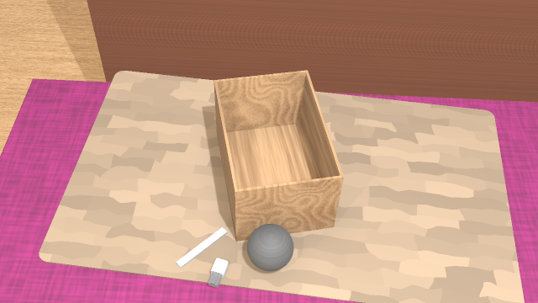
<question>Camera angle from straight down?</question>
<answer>40°</answer>
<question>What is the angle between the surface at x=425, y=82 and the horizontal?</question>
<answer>90°</answer>
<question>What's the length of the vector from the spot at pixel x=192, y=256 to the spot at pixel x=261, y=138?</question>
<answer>0.213 m</answer>
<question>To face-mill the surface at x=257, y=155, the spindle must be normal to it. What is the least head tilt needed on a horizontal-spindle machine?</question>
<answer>90°</answer>
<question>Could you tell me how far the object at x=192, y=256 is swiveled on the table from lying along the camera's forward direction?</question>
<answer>44°</answer>
